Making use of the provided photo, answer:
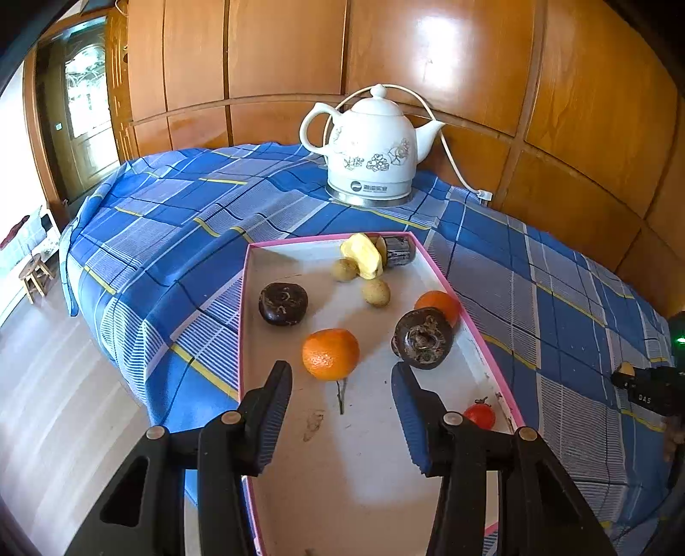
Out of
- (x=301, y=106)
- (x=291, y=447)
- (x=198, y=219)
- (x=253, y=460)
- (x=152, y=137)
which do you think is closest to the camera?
(x=253, y=460)

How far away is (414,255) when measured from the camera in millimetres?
286

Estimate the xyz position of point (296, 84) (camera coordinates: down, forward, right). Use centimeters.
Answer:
(-52.1, 47.6, -10.5)

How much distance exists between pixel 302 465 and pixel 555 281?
429 millimetres

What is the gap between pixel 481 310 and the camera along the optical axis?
257mm

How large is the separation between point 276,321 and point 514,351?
23.4cm

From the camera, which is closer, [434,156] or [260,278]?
[260,278]

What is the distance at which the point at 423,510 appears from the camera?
0.417 ft

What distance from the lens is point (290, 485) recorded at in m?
0.139

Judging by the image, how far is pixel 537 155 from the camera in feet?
1.177

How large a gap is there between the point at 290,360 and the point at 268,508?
0.119m

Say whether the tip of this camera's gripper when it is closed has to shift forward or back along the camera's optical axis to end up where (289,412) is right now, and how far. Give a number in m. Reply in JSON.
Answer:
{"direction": "forward", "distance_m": 0.046}

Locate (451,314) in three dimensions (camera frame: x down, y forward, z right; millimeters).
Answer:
(14, 211, 96)

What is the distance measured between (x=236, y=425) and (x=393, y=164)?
0.385 m

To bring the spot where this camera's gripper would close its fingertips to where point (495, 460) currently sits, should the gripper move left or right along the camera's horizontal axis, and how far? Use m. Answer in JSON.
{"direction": "right", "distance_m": 0.048}

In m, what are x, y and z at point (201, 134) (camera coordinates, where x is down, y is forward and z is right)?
(-0.568, 0.686, -0.477)

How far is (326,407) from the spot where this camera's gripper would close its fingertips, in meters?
0.069

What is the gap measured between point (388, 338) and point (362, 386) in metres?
0.053

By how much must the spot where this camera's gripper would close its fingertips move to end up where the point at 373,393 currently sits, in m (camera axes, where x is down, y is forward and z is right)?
(0.038, 0.060, 0.026)

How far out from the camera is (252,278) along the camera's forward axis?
25.9 centimetres

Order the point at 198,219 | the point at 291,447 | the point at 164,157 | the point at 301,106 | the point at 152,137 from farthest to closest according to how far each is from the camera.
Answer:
the point at 152,137 > the point at 164,157 > the point at 301,106 > the point at 198,219 > the point at 291,447

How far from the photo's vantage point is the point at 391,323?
238 millimetres

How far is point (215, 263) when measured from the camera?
26.7 cm

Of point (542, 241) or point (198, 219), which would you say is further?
point (542, 241)

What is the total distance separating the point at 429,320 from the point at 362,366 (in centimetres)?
6.5

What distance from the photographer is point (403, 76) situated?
0.380 m
